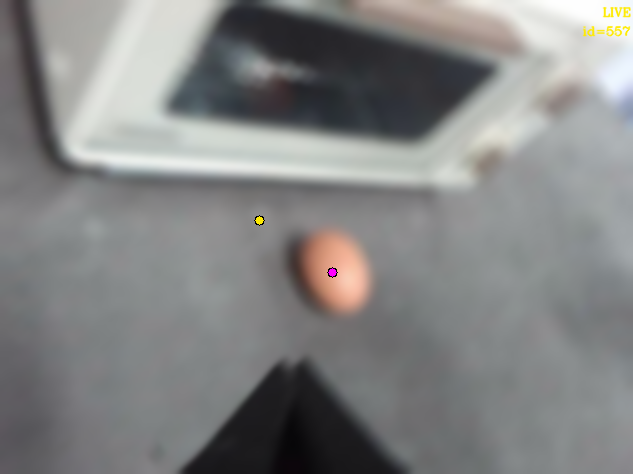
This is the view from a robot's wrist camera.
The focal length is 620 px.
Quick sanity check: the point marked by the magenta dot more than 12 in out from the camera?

yes

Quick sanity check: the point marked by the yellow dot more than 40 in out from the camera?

no

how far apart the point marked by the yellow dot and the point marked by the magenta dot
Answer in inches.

~2.8 in

